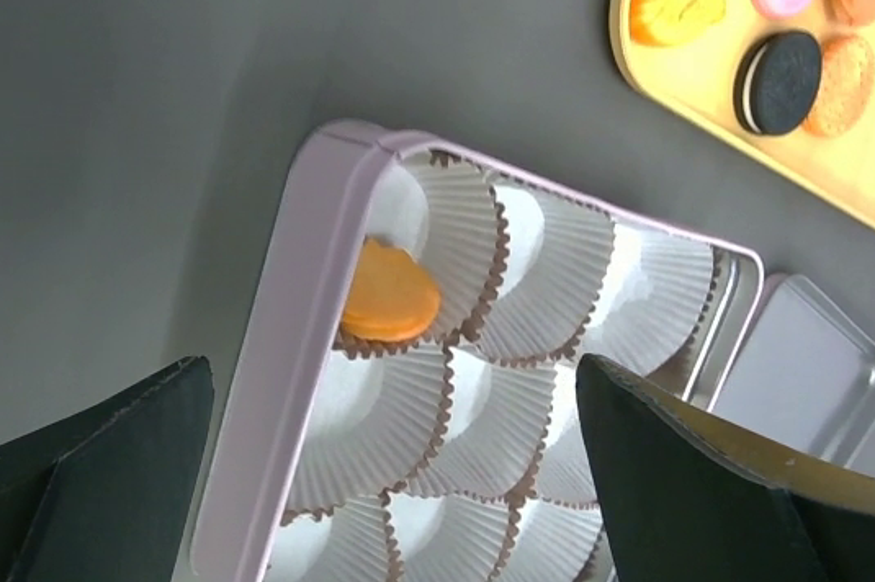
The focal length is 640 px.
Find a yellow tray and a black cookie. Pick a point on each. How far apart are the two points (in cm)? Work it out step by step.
Yellow tray: at (854, 172), depth ≈ 35.7 cm
Black cookie: at (780, 67), depth ≈ 28.2 cm
Difference in the image plane ≈ 9.4 cm
Depth difference = 35.7 − 28.2 = 7.5 cm
Straight-line distance = √(difference in the image plane² + depth difference²) = √(9.4² + 7.5²) = 12.0 cm
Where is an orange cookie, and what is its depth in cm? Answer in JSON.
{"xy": [391, 304], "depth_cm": 19.3}
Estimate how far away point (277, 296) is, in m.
0.194
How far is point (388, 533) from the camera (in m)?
0.226
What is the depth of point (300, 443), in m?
0.171
